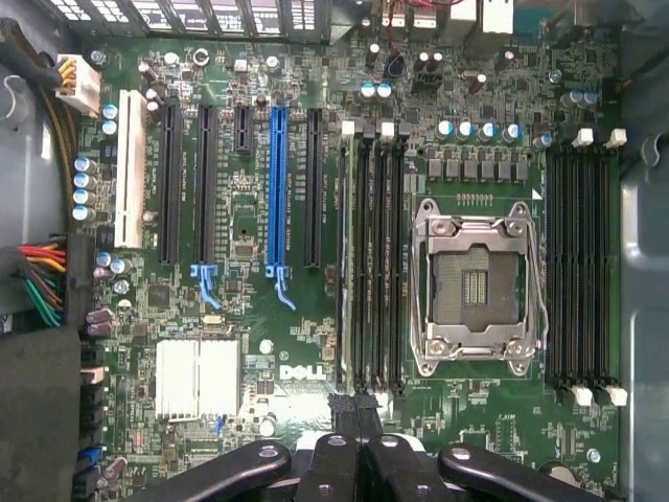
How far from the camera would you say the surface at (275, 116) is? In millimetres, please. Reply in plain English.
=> The image puts the surface at (275, 116) at a depth of 230 mm.
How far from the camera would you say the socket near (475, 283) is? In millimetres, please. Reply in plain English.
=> The image puts the socket near (475, 283) at a depth of 240 mm.
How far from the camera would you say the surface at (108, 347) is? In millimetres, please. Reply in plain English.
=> The image puts the surface at (108, 347) at a depth of 232 mm.
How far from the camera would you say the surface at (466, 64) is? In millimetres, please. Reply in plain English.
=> The image puts the surface at (466, 64) at a depth of 246 mm.
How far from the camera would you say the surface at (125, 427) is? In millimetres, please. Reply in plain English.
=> The image puts the surface at (125, 427) at a depth of 231 mm.
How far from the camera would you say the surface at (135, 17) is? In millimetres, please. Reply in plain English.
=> The image puts the surface at (135, 17) at a depth of 220 mm.
